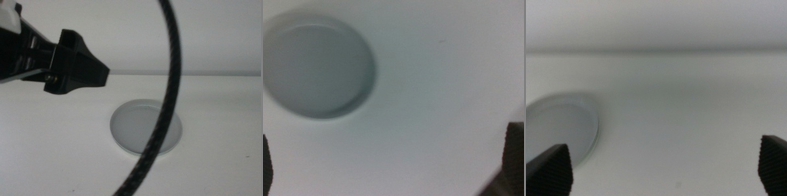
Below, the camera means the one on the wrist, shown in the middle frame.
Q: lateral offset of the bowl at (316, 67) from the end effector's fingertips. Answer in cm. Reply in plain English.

9.7 cm left or so.

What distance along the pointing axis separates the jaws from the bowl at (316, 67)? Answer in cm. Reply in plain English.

35.9 cm forward.

